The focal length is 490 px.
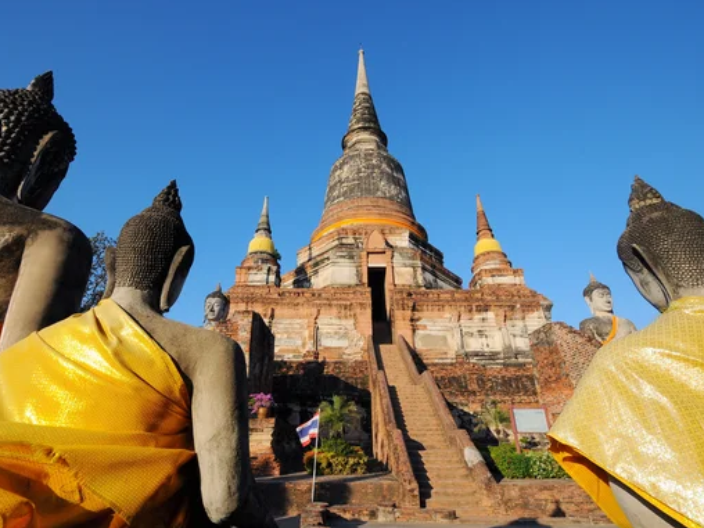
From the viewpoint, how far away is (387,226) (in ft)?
82.7

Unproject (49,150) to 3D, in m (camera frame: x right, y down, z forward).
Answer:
(-1.72, -0.64, 2.73)

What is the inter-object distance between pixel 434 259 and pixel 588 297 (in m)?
14.8

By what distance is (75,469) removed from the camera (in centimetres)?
155

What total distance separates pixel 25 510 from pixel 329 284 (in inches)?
824

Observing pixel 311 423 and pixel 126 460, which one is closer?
pixel 126 460

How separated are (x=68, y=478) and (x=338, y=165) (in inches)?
1161

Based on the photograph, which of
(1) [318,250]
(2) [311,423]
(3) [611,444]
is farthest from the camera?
(1) [318,250]

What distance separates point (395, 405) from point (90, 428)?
476 inches

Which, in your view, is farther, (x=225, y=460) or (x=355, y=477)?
(x=355, y=477)

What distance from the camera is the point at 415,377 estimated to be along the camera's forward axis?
48.9ft

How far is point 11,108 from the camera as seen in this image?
2.59 m

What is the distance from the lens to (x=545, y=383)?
14.8 m

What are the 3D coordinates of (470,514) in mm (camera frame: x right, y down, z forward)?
(2092, 4444, 8744)

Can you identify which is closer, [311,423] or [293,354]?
[311,423]

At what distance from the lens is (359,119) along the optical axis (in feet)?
106

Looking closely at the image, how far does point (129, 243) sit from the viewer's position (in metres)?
2.30

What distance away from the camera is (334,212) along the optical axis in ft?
88.9

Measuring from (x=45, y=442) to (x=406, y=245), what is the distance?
23.3 metres

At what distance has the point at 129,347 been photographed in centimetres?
188

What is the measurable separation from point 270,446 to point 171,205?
30.6 feet

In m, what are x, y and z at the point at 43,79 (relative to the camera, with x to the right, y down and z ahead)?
(-1.82, -1.09, 2.83)

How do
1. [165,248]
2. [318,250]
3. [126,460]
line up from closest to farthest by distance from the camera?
1. [126,460]
2. [165,248]
3. [318,250]
